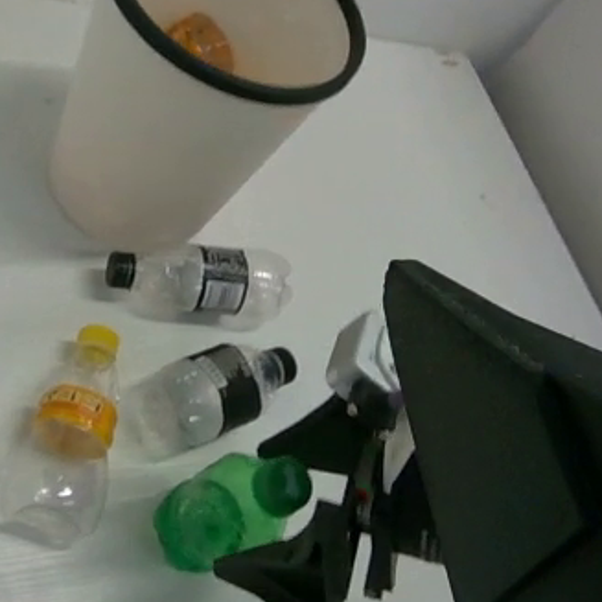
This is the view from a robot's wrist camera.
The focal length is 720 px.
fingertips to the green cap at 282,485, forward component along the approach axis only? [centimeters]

4.9 centimeters

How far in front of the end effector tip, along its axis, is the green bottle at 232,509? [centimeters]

4.8 centimeters

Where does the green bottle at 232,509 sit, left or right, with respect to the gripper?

Right

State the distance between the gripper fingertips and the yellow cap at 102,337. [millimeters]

403 millimeters

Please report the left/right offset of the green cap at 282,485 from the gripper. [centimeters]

5.6 centimeters right

